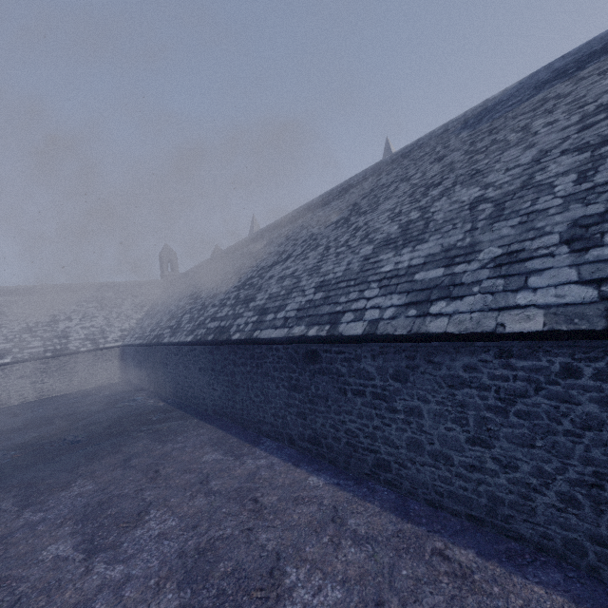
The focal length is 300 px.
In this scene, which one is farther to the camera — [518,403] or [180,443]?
[180,443]

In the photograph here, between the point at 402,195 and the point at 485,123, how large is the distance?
9.66 feet

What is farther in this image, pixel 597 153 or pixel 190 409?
pixel 190 409

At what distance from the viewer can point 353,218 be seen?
9.89 m

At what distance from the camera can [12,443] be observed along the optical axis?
11.8m

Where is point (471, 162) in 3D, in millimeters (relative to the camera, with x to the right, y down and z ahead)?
(3964, -3335, 7188)

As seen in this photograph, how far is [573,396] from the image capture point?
3457 mm

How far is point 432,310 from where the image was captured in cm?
478

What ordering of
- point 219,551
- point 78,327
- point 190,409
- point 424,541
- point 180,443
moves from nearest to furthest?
1. point 424,541
2. point 219,551
3. point 180,443
4. point 190,409
5. point 78,327

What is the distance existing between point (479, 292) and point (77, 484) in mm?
9945

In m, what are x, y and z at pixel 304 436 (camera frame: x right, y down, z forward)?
(0.01, 3.22, 7.38)

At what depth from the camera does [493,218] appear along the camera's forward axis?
210 inches

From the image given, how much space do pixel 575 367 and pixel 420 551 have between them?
3.12m

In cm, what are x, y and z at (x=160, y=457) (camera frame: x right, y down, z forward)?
(-401, 427, 847)

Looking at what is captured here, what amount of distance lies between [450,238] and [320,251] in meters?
4.59

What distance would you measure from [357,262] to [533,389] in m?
4.57

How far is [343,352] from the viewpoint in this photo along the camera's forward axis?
6125 millimetres

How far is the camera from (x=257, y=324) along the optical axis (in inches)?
354

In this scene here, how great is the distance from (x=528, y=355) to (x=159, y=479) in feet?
26.0

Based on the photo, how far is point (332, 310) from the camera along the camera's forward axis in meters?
6.76

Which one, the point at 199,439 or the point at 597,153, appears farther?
the point at 199,439

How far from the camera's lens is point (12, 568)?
4926 millimetres

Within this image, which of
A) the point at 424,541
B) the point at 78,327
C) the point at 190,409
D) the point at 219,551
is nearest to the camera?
the point at 424,541
